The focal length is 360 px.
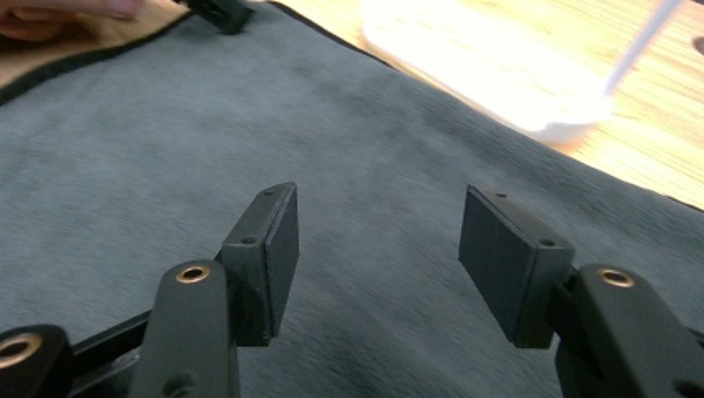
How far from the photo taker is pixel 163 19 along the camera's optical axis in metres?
0.26

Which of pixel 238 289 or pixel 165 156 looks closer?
pixel 238 289

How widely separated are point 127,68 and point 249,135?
101 millimetres

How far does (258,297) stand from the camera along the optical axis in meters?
0.07

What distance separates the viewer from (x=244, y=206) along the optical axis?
17.0 centimetres

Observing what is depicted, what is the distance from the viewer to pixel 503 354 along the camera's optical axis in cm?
13.9

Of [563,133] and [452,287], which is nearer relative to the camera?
[452,287]

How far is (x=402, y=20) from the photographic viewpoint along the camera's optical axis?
0.846 ft

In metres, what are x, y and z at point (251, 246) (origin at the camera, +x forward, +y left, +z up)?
(0.070, 0.019, -0.009)

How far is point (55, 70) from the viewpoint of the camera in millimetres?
217

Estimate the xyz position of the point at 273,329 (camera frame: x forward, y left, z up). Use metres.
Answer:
(0.078, 0.017, -0.028)

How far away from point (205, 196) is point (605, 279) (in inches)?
6.22

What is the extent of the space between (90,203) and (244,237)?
0.14 meters

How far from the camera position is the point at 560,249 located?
72mm

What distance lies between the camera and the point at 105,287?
143 millimetres

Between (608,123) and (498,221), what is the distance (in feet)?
0.66

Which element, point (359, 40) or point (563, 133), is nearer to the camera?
point (563, 133)
